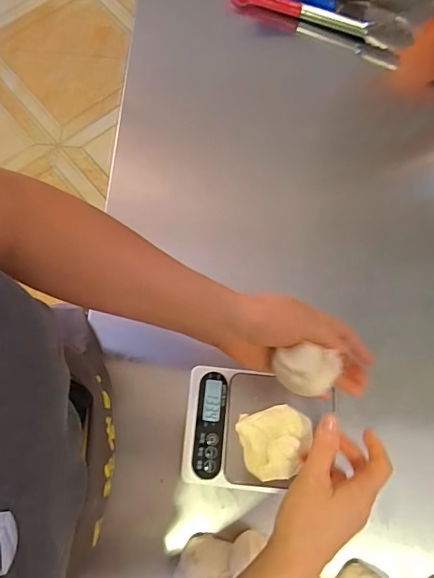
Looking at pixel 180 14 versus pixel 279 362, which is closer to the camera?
pixel 279 362

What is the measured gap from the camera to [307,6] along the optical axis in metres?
0.709

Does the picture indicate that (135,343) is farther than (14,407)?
Yes

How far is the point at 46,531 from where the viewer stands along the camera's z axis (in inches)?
9.29

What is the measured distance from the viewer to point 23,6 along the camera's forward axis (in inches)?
66.24

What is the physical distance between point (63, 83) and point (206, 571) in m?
1.624

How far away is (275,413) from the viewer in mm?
484

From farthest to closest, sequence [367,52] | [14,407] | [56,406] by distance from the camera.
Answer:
1. [367,52]
2. [56,406]
3. [14,407]

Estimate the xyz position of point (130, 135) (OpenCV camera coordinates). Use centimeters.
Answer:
(-29.7, -50.9, 147.1)

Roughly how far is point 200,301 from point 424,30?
2.277 ft

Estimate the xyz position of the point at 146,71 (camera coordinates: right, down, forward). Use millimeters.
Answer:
(-209, -622, 1271)

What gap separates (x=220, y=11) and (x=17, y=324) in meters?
1.013

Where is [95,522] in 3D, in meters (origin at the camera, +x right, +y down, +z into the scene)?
(-0.113, 0.216, 0.399)

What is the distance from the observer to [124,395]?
2.079 ft

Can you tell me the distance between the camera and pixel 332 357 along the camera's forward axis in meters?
0.406

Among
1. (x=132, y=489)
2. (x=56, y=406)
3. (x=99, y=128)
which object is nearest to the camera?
(x=56, y=406)

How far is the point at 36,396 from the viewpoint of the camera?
0.244 m

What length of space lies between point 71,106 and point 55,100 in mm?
62

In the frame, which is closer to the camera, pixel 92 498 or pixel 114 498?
pixel 92 498

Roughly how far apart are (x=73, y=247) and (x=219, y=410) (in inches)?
10.36

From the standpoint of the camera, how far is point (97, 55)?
161.5cm

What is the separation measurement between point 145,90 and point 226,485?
119.0 cm

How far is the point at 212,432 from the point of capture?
510 mm
